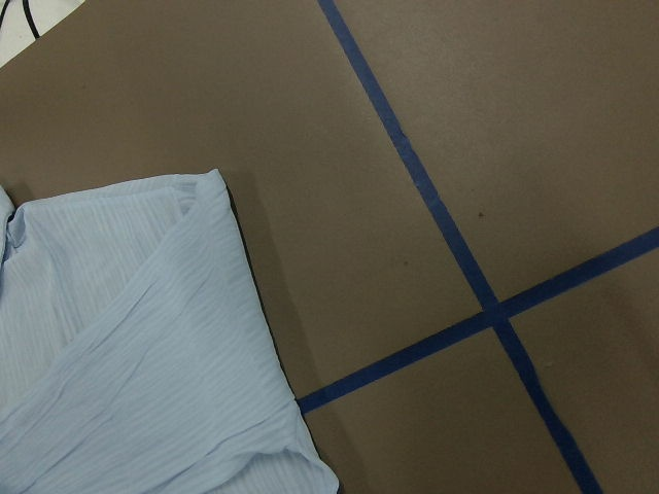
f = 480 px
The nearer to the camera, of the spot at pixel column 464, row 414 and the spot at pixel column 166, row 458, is the spot at pixel column 464, row 414.
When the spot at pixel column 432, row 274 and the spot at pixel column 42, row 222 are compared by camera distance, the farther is the spot at pixel column 42, row 222.
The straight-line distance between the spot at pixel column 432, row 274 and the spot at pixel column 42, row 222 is 329 mm.
